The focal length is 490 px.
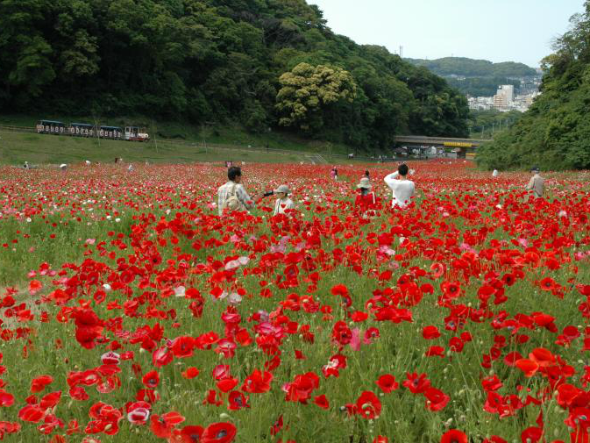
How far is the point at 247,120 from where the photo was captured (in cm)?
6467

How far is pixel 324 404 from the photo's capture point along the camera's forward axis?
180cm

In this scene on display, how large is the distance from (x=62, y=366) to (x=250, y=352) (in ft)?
3.61

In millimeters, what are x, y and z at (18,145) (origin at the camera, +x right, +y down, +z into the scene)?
(-19605, -5417, 34915)

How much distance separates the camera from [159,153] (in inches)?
1671

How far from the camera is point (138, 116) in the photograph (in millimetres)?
56451

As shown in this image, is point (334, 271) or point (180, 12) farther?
point (180, 12)

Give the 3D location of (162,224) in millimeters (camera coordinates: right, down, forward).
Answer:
(-1367, 27, 5082)

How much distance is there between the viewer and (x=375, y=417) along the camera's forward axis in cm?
178

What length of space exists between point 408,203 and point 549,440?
19.9ft

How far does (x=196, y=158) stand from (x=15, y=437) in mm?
42269

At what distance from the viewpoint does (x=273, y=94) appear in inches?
2731

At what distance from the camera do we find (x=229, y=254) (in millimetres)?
5307

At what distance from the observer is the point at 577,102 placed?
2673 centimetres

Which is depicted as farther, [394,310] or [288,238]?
[288,238]

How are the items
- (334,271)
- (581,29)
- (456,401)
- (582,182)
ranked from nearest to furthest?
(456,401) < (334,271) < (582,182) < (581,29)

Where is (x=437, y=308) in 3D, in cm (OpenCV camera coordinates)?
(94, 57, 326)

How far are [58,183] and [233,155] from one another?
106ft

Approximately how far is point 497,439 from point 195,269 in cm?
244

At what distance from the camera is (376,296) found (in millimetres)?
2742

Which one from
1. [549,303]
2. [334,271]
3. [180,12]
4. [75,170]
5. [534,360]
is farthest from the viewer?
[180,12]

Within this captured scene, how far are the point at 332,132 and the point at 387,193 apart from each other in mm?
58740

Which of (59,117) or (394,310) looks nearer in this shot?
(394,310)
